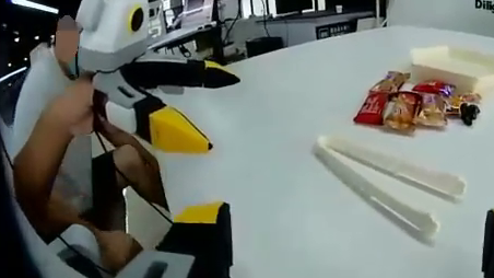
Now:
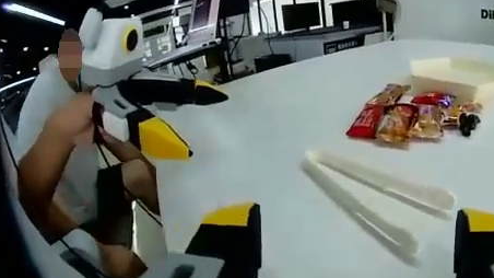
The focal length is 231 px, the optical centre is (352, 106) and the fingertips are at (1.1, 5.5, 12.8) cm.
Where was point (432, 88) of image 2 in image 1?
[432, 76]
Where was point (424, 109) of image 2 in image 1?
[428, 98]
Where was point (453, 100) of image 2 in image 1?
[453, 89]
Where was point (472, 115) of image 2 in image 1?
[473, 105]
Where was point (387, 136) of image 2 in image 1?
[394, 123]
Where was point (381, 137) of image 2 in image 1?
[389, 124]
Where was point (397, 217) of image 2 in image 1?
[412, 201]
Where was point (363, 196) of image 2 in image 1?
[376, 181]
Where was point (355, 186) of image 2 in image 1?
[368, 171]
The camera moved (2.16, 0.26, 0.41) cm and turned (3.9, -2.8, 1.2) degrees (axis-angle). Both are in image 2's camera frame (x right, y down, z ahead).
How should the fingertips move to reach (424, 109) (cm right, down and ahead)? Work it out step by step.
Match in image 1: (428, 98)
Lens distortion: small
Without the rotation = (428, 98) rotated by (-3.9, 2.8, -1.2) degrees = (441, 112)
Parallax in x = 441 - 424 = 17 px
Pixels from centre = 441 - 352 = 89 px
Depth = (focal length × move right - pixels from centre × move ahead) / parallax = (231 × 2.16 - 89 × 0.41) / 17 = (498.96 - 36.49) / 17 = 462.47 / 17 = 27.2 cm
Right of the camera ≈ 8.8 cm
Down from the camera ≈ 0.4 cm
From the fingertips = (right, down, depth) - fingertips = (8.8, 0.4, 27.2) - (1.1, 5.5, 12.8) = (7.7, -5.1, 14.4) cm
Between the fingers? no
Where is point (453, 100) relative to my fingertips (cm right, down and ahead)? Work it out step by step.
Match in image 1: (453, 89)
Lens distortion: too large to triangulate
Estimated depth ≈ 31.2 cm
Right of the camera ≈ 14.5 cm
Down from the camera ≈ -0.9 cm
From the fingertips = (right, down, depth) - fingertips = (14.5, -0.9, 31.2) - (1.1, 5.5, 12.8) = (13.4, -6.4, 18.4) cm
Between the fingers? no
